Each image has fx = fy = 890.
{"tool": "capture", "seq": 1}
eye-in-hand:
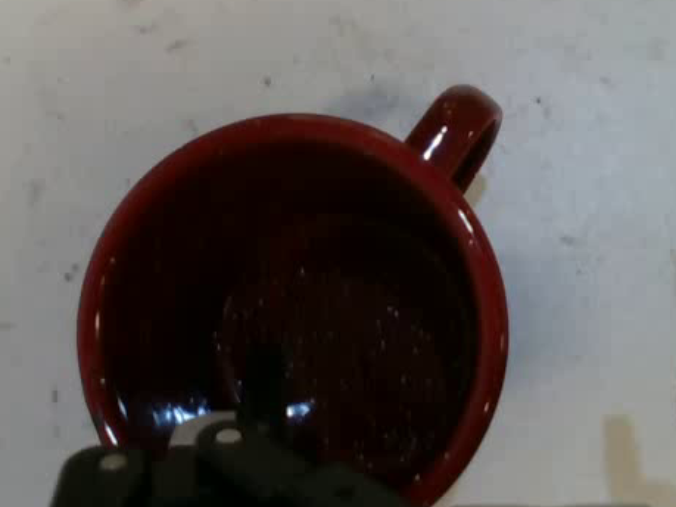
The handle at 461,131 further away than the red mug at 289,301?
no

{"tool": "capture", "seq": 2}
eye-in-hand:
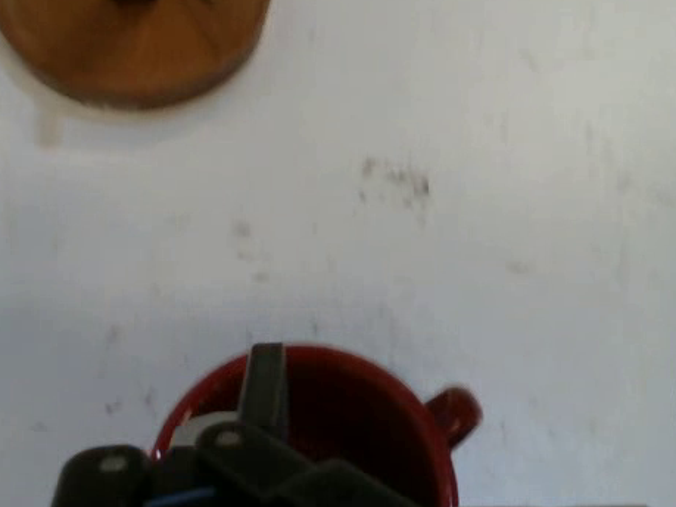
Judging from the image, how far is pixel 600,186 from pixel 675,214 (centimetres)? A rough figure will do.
~4 centimeters

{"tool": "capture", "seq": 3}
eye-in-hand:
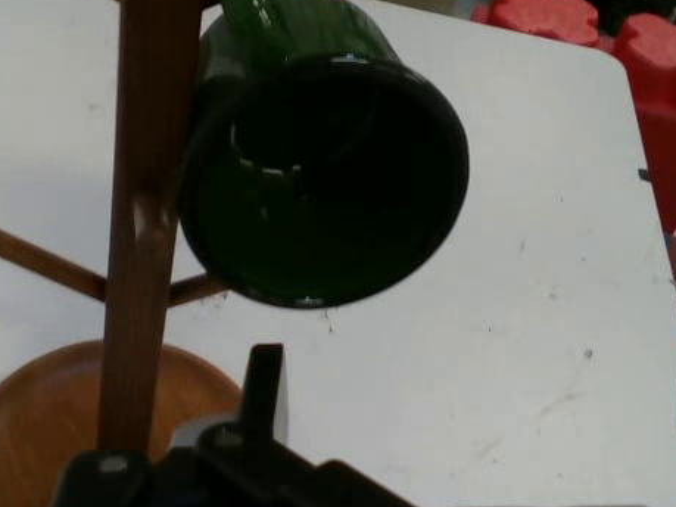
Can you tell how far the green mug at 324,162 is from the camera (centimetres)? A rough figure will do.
~35 centimeters

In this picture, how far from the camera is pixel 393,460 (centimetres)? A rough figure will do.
~49 centimeters

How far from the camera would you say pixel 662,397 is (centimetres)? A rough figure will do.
~56 centimeters

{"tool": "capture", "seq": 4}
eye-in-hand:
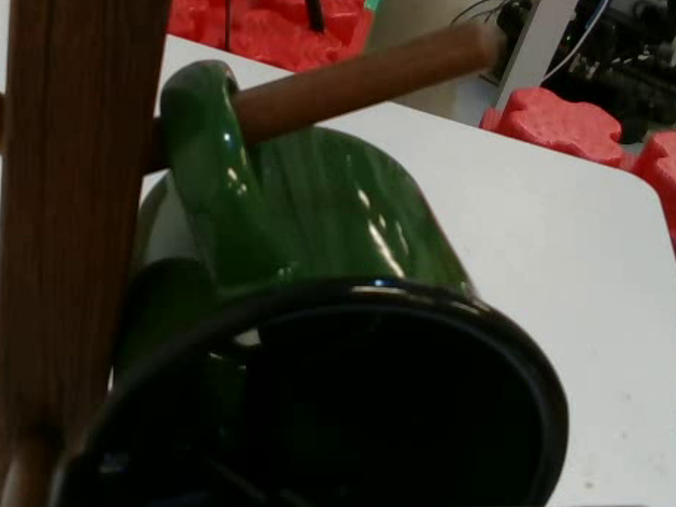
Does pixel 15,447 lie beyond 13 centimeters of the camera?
yes

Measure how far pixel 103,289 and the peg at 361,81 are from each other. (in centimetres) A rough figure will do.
~6 centimeters

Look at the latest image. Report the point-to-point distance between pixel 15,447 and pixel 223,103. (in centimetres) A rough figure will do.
~9 centimeters

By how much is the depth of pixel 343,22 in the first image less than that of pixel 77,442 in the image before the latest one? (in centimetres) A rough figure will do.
14 centimeters

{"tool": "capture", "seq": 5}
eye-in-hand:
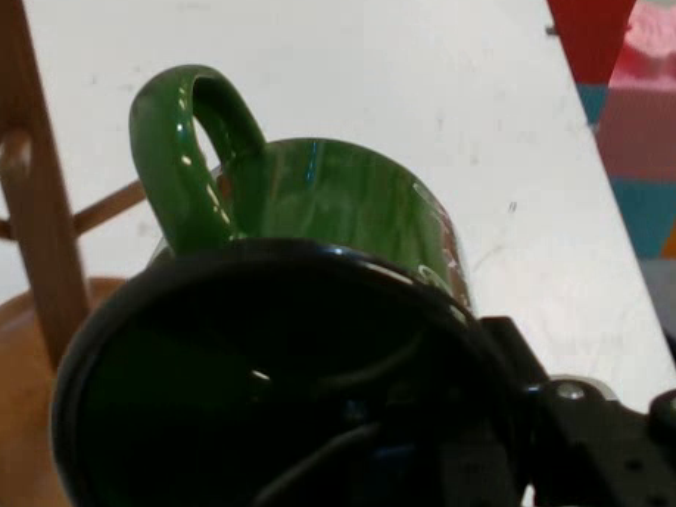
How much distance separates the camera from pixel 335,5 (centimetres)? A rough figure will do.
~75 centimeters

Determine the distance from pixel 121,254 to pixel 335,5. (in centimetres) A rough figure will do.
~32 centimeters

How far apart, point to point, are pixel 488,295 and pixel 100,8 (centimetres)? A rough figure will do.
~42 centimeters

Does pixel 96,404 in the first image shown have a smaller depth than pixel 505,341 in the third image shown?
yes

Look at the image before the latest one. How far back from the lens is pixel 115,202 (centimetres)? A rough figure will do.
~15 centimeters

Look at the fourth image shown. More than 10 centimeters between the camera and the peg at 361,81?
yes

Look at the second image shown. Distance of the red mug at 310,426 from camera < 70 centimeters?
yes

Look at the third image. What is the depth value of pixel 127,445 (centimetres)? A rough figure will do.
~40 centimeters

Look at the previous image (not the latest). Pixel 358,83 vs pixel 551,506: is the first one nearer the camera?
yes

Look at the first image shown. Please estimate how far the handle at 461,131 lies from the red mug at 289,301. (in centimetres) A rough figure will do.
~9 centimeters

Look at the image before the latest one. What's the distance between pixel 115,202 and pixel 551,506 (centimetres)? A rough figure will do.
~39 centimeters

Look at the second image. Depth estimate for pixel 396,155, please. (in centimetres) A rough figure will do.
~45 centimeters

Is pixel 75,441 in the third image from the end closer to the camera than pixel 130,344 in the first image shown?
no

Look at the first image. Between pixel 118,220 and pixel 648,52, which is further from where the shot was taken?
pixel 648,52

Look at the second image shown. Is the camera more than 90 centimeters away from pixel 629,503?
no

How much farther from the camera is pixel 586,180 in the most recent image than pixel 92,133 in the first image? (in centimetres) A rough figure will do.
30 centimeters

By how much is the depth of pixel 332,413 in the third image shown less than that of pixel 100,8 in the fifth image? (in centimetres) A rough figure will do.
24 centimeters

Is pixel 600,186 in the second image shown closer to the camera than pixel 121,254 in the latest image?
yes

